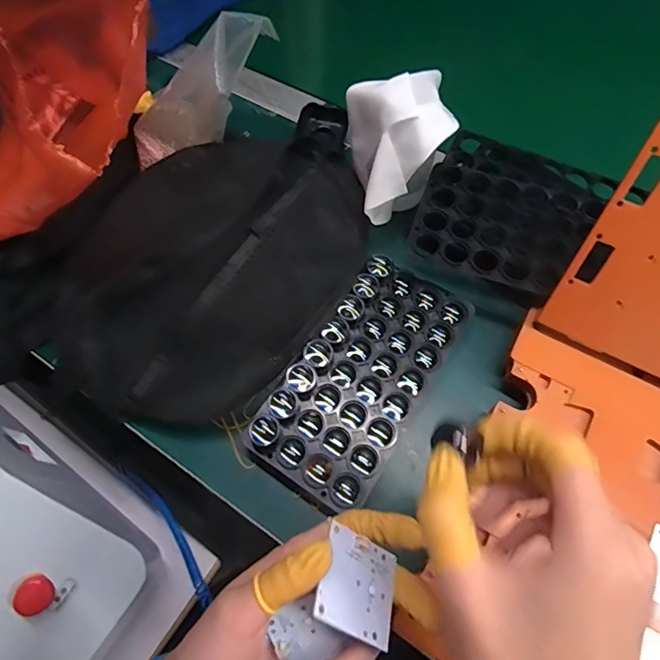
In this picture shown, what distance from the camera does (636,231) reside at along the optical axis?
317mm

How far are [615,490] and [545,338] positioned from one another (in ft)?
0.367

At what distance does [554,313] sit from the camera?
360 millimetres

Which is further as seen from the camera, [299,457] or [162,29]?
[162,29]

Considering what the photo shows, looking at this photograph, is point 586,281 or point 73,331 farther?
point 73,331

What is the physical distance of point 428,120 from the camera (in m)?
0.359

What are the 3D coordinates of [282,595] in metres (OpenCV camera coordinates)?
(-0.023, 0.126, 0.233)

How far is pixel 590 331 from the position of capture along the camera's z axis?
0.354 meters

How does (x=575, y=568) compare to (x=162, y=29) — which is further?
(x=162, y=29)

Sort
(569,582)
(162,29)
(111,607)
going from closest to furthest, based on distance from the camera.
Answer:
1. (569,582)
2. (111,607)
3. (162,29)

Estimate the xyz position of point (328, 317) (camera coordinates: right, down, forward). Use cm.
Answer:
(-0.1, -1.0, 37.7)

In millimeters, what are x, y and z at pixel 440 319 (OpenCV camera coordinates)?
(92, -10, 399)

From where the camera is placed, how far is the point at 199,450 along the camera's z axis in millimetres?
382

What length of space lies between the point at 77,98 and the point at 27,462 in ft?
1.296

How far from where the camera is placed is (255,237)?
1.324ft

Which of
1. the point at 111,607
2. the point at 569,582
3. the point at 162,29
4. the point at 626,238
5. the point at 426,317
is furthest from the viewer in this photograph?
the point at 162,29

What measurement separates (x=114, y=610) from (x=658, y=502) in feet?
1.504

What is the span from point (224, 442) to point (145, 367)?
0.295 ft

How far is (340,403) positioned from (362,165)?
0.208 meters

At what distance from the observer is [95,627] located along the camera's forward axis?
1.450ft

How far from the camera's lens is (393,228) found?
45.1 centimetres

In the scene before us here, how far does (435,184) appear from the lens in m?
0.404

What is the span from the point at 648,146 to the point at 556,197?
0.325ft
